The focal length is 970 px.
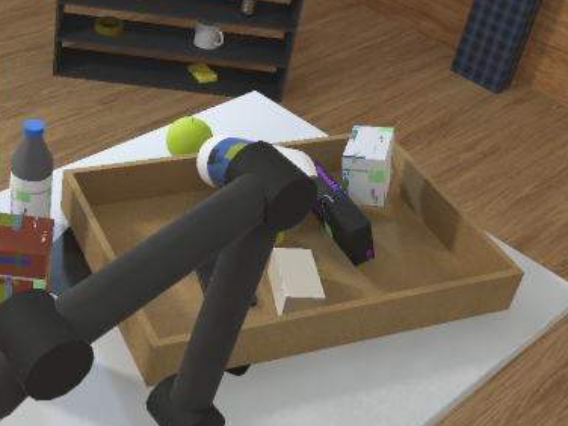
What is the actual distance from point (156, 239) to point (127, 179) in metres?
0.736

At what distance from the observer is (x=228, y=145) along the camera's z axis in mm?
1516

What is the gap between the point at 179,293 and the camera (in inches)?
56.40

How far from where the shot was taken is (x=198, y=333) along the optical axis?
1015 mm

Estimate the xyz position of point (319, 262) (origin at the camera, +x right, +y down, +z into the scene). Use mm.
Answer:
(55, 77, 1557)

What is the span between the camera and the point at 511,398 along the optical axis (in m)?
2.588

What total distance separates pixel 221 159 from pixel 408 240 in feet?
1.168

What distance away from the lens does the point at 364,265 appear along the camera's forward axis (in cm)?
157.3

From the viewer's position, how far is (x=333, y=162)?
69.11 inches

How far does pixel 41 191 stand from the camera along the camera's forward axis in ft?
4.634

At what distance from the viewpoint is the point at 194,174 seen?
1619 millimetres

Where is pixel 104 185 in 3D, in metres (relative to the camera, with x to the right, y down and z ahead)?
(-0.287, -0.045, 1.544)

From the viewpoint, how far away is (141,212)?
1.570 meters

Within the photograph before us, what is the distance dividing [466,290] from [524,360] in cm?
132.4

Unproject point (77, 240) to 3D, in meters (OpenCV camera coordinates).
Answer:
(-0.318, 0.044, 1.480)

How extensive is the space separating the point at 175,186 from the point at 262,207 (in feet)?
2.398
